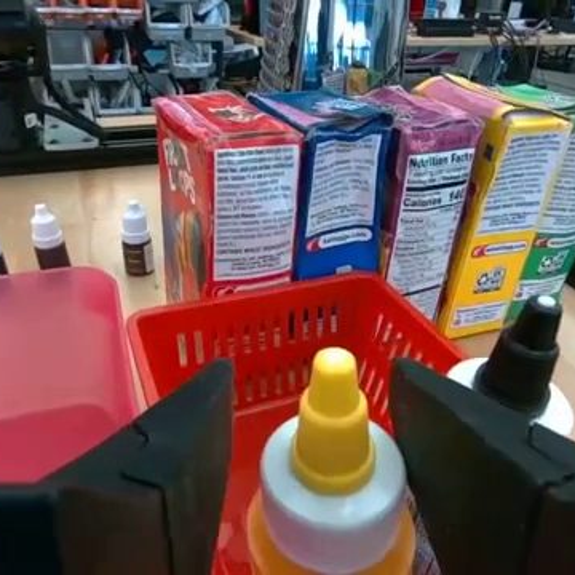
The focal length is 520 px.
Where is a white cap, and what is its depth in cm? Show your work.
Position in the image: (45, 232)
Edge pixels: (44, 204), (48, 247)
Size in pixels = √((48 − 44)² + (247 − 204)²) = 43 px
Real size ≈ 2.6 cm
Depth = focal length × real size / size in pixels = 520 × 2.6 / 43 = 31.4 cm
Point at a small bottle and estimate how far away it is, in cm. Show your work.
Position in the image: (138, 249)
Edge pixels: (137, 202), (137, 275)
Size in pixels = 275 − 202 = 73 px
Real size ≈ 4.7 cm
Depth = focal length × real size / size in pixels = 520 × 4.7 / 73 = 33.5 cm
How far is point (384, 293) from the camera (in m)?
0.224
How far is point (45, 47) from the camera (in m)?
0.439
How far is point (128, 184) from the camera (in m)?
0.463
